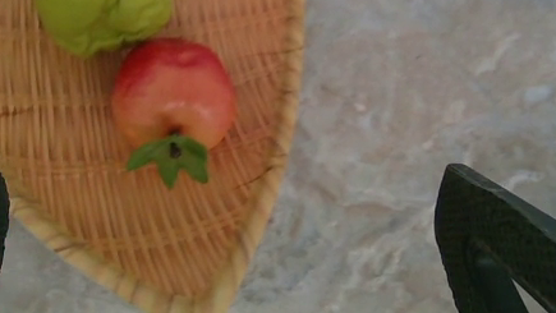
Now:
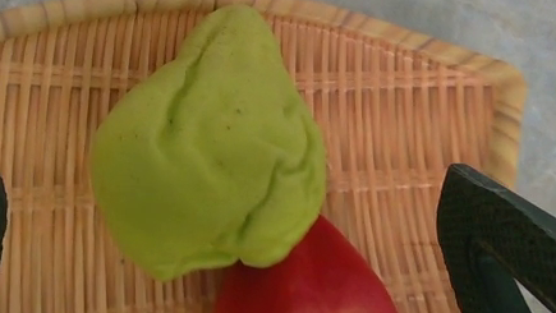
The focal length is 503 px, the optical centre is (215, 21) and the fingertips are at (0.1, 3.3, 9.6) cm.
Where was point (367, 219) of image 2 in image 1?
[218, 46]
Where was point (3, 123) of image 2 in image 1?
out of view
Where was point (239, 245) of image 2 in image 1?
[117, 14]
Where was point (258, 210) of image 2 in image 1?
out of view
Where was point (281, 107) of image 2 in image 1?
out of view
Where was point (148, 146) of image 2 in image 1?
out of view
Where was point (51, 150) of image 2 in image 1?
[10, 7]
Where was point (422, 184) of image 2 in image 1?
[251, 23]
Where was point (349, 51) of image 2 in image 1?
out of view
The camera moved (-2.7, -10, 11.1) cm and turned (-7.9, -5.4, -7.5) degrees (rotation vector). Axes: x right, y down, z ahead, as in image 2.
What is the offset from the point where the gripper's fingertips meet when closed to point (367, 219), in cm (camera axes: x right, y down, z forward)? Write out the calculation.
Match in image 1: (218, 46)
Lens distortion: small
Without the rotation = (218, 46) rotated by (7.9, 5.4, 7.5) degrees = (267, -20)
Parallax in y = -20 − 219 = -239 px
Pixels from centre = -20 − 21 = -41 px
Depth = (focal length × move down − pixels from centre × move ahead) ÷ parallax = (503 × (-10) − (-41) × 11.1) ÷ (-239) = (-5030 − (-455.1)) ÷ (-239) = -4574.9 ÷ (-239) = 19.1 cm
Right of the camera = (x − centre x) × depth ÷ focal length = (367 − 215) × 19.1 ÷ 503 = 5.8 cm
Down from the camera = (y − centre y) × depth ÷ focal length = (219 − 21) × 19.1 ÷ 503 = 7.5 cm
Offset = (right, down, depth) − fingertips = (5.8, 7.5, 19.1) − (0.1, 3.3, 9.6) = (5.7, 4.2, 9.5) cm
Would the fingertips close on that exact spot? no
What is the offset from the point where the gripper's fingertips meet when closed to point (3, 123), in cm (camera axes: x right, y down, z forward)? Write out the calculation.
Match in image 1: out of view, so can't triangulate
Depth by eye ≈ 15.5 cm
Right of the camera = (x − centre x) × depth ÷ focal length = (3 − 215) × 15.5 ÷ 503 = -6.5 cm
Down from the camera = (y − centre y) × depth ÷ focal length = (123 − 21) × 15.5 ÷ 503 = 3.1 cm
Offset = (right, down, depth) − fingertips = (-6.5, 3.1, 15.5) − (0.1, 3.3, 9.6) = (-6.6, -0.2, 5.9) cm
Would the fingertips close on that exact spot? no
